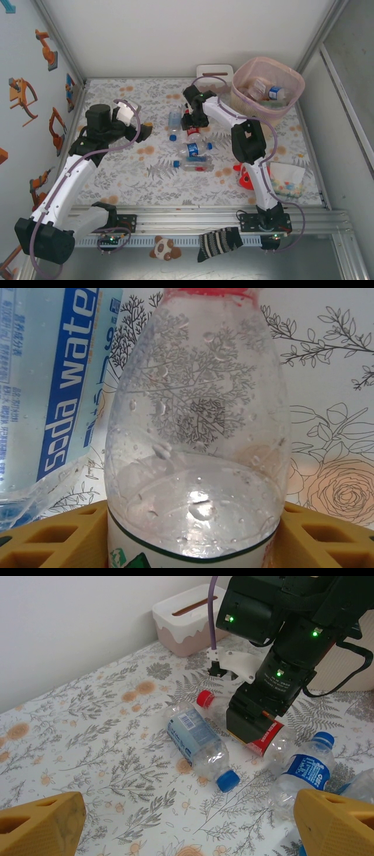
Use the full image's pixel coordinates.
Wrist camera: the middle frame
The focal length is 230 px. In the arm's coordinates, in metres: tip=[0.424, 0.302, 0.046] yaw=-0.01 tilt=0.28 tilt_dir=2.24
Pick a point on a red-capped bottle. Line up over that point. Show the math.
Red-capped bottle: at (199, 422)
Spot straight below the gripper: (198, 479)
Error right in the image ≈ 0.001 m
Error up in the image ≈ 0.031 m
Image right, in the arm's axes = (cos(yaw), sin(yaw)) = (cos(-0.01), sin(-0.01)) = (1.000, -0.010)
Image up, in the arm's axes = (-sin(yaw), cos(yaw)) = (0.010, 1.000)
Move = error right × image right + error up × image up = 0.001 × (1.000, -0.010) + 0.031 × (0.010, 1.000) = (0.001, 0.031) m
New position = tip + move = (0.424, 0.302) + (0.001, 0.031) = (0.425, 0.333) m
Length of the move = √(0.001² + 0.031²) = 0.031 m
Lined up already (within 0.02 m)? 0.031 ≥ 0.02, so no
